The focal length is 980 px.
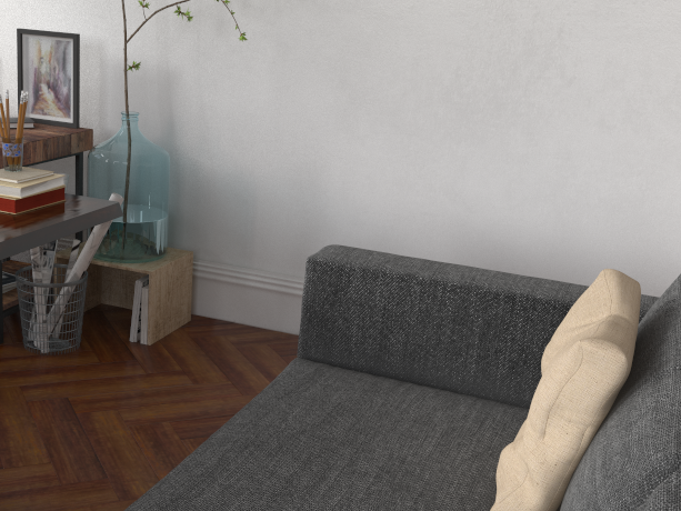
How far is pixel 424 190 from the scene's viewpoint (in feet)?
12.2

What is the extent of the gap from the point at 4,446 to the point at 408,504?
1437 mm

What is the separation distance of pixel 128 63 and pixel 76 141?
40cm

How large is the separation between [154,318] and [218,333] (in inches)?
11.7

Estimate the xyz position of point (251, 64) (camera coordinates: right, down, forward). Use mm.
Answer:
(-345, -737, 3826)

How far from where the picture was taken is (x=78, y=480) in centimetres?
270

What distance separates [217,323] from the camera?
4036mm

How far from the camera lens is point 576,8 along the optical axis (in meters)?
3.41

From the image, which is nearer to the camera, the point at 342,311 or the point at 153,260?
the point at 342,311

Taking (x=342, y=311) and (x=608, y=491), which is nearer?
(x=608, y=491)

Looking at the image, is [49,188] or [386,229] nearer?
[49,188]

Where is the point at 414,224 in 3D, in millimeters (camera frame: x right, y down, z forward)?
(280, -115, 3758)

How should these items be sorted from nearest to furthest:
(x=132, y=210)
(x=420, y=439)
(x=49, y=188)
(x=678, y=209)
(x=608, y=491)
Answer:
(x=608, y=491) < (x=420, y=439) < (x=49, y=188) < (x=678, y=209) < (x=132, y=210)

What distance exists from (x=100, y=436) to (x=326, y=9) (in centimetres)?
176

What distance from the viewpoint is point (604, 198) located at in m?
3.51

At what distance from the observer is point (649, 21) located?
334 cm

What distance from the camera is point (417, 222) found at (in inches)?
148

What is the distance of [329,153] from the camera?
380 centimetres

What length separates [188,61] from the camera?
3.91m

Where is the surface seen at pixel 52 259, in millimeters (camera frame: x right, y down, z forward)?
(-1084, 14, 3659)

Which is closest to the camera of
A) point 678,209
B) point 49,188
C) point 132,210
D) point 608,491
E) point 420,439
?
point 608,491

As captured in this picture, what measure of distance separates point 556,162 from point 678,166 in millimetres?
402

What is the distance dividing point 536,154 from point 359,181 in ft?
2.19
